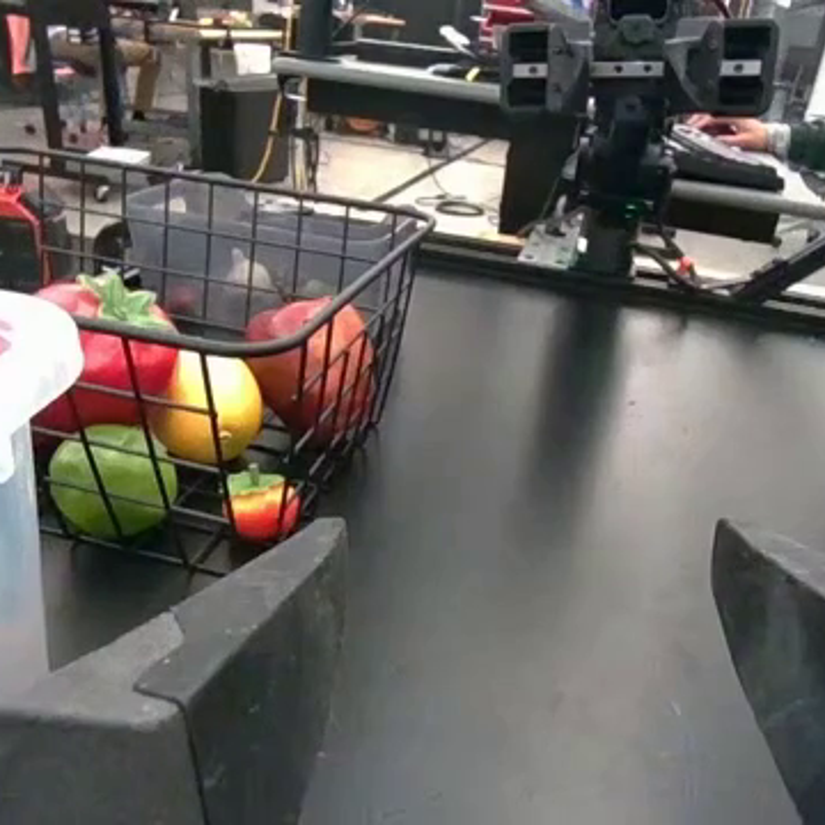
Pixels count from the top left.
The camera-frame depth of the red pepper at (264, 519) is 33.3cm.
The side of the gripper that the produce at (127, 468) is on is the left.
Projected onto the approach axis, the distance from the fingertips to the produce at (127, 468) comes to 18.7cm.
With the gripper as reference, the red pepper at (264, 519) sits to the left.
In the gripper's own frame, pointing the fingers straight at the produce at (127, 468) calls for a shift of 15.3cm left and 7.0cm down.
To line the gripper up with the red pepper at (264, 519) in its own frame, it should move 10.2cm left and 10.0cm down.
